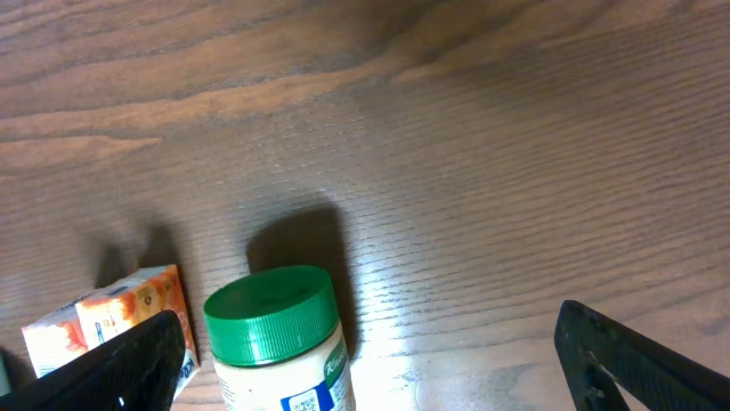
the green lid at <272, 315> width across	6.0 cm
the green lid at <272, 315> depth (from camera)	16.1 cm
